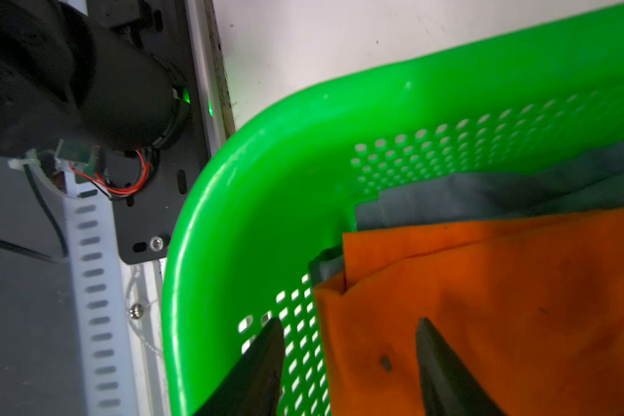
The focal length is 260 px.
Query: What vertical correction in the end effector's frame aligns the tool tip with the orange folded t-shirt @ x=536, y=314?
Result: 0.021 meters down
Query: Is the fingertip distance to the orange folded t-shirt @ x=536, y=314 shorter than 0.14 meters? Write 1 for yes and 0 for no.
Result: 1
